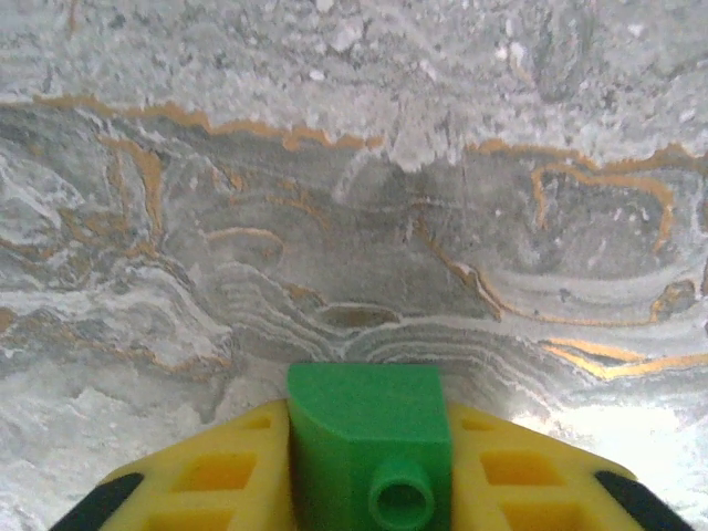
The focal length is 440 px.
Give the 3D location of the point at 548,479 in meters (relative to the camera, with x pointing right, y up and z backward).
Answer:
(0.028, -0.032, -0.065)

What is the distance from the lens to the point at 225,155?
89mm

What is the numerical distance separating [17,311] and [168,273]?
37 mm

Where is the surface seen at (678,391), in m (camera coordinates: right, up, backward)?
(0.068, -0.027, -0.091)

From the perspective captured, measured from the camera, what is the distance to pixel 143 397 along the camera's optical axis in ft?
0.323

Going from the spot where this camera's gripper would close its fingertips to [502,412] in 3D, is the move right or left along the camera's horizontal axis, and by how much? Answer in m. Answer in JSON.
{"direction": "right", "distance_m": 0.030}

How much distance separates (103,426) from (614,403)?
0.115 m

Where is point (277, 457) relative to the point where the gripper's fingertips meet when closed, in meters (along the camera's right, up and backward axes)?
(-0.014, 0.005, 0.025)

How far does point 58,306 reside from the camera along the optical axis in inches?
3.78

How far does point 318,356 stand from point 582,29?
0.083 metres

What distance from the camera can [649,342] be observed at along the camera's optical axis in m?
0.090

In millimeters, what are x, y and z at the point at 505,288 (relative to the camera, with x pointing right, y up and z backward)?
(30, -5, -90)

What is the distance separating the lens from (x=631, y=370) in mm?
91

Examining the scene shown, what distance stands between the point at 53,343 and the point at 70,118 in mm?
50

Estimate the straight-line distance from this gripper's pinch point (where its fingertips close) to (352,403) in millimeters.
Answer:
17

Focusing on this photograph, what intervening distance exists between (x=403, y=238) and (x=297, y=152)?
28 mm

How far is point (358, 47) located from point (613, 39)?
0.158 ft

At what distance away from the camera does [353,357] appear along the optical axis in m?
0.094

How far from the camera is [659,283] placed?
8.8 centimetres

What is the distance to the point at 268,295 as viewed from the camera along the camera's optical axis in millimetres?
93

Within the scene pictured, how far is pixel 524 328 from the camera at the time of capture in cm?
9.1
